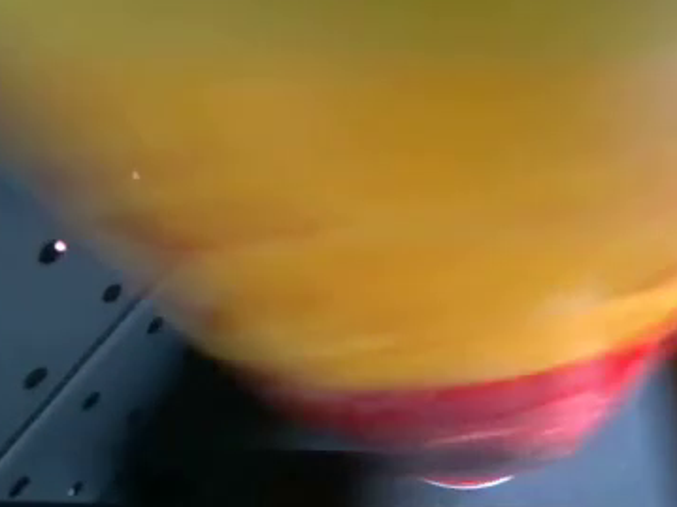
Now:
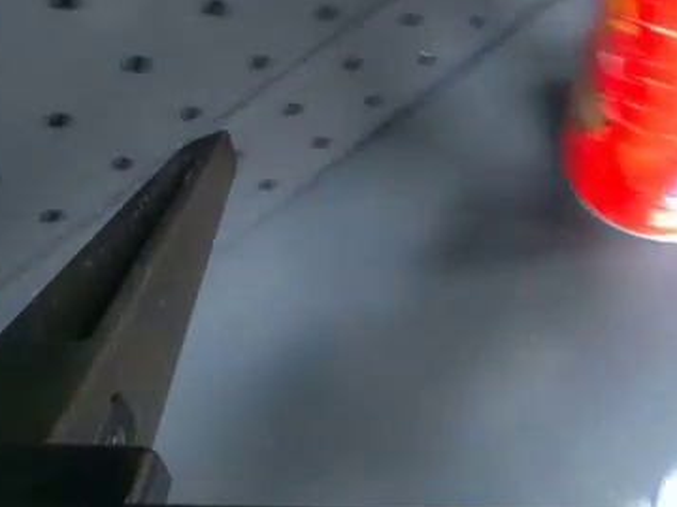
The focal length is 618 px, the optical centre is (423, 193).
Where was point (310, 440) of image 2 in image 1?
out of view
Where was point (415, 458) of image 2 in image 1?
out of view
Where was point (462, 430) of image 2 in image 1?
out of view
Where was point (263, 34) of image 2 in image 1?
out of view
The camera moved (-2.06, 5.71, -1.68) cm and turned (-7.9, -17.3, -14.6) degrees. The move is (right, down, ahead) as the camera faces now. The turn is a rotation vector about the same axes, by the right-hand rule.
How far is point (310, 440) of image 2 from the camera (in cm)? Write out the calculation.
In image 1: out of view, so can't triangulate
Depth ≈ 19.8 cm
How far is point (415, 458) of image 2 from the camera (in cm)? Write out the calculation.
In image 1: out of view, so can't triangulate
Depth ≈ 19.1 cm
